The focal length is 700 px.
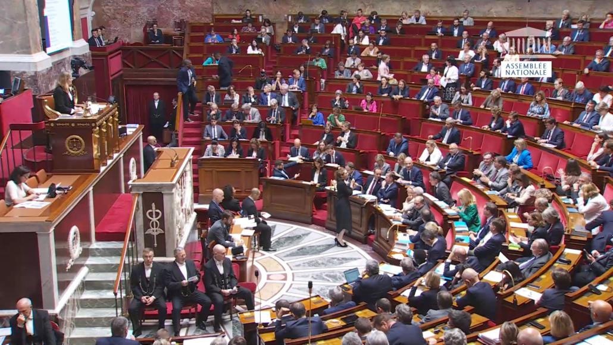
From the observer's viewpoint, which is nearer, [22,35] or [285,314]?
[285,314]

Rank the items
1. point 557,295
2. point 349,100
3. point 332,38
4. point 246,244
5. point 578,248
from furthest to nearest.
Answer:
1. point 332,38
2. point 349,100
3. point 246,244
4. point 578,248
5. point 557,295

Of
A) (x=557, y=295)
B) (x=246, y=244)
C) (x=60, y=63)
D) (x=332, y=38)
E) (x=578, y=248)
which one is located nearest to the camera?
(x=557, y=295)

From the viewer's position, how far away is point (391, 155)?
12344 mm

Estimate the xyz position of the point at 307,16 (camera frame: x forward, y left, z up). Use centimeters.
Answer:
(1938, -4, 430)

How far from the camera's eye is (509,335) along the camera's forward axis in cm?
538

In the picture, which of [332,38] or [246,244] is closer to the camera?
[246,244]

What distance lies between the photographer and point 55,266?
7102 millimetres

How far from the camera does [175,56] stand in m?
17.3

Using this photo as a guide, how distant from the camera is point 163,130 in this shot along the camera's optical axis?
16703mm

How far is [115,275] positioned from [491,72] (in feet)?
31.1

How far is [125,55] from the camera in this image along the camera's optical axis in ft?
56.0

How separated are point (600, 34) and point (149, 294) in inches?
487

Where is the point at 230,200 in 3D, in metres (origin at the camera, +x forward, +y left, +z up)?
(10.80, 1.16, -0.42)

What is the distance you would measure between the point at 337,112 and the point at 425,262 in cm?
590

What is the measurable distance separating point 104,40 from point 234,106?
6292mm

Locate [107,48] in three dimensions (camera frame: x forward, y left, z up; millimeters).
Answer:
(16062, 4541, 2831)

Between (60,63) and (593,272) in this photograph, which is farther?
(60,63)

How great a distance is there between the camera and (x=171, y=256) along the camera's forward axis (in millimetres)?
8453

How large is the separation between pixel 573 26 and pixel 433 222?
1004 centimetres

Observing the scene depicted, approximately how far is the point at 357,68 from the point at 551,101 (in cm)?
472

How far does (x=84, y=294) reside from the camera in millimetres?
7855

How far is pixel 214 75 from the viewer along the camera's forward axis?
16062mm
